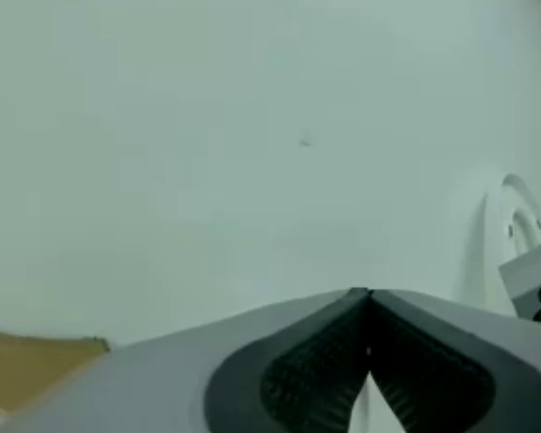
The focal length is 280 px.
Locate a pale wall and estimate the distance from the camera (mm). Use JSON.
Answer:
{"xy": [131, 16], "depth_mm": 440}

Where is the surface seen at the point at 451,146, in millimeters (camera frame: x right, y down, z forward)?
(513, -190, 689)

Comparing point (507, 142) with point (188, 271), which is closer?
point (188, 271)

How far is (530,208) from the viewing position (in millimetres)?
716

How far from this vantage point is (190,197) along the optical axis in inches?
20.95

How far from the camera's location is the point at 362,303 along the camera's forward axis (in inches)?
3.99

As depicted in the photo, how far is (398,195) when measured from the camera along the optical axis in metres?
0.659

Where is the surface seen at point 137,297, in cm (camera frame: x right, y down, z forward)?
(-24.4, 15.0, 53.6)

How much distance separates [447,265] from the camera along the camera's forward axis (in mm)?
759

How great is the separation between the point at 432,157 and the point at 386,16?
40.8cm

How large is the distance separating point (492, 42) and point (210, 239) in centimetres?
111.2

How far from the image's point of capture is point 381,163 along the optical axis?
0.630 m

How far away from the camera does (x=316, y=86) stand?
1.819ft

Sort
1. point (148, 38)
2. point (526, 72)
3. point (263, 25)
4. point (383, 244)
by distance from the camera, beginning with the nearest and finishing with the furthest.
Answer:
point (148, 38) < point (263, 25) < point (383, 244) < point (526, 72)

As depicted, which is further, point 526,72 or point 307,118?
point 526,72

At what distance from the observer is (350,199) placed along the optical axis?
2.043 ft

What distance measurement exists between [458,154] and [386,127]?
0.961 feet

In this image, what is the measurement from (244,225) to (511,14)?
132.8 centimetres
